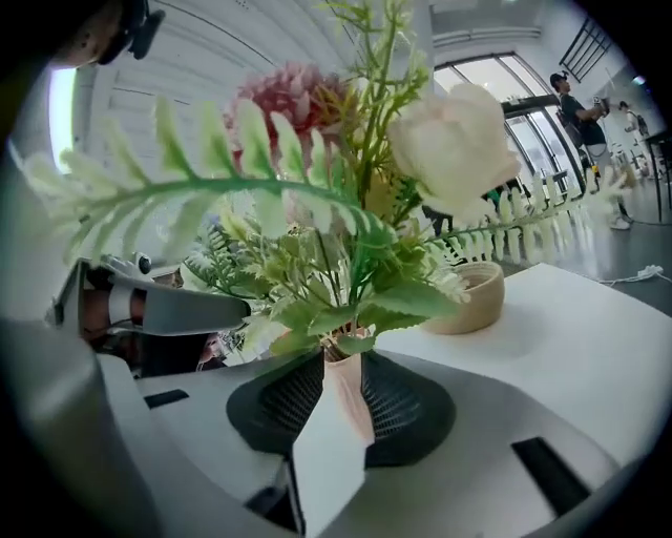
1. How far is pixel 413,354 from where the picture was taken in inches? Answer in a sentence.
It's roughly 10.2 inches from the lens.
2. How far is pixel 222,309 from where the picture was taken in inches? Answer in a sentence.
It's roughly 3.7 inches from the lens.
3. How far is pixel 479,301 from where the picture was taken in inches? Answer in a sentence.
It's roughly 8.3 inches from the lens.
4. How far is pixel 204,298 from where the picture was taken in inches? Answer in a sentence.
It's roughly 3.4 inches from the lens.
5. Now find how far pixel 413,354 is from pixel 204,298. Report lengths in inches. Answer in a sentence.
I get 12.6 inches.
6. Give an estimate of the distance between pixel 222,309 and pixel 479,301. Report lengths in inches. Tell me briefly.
Roughly 13.3 inches in a straight line.
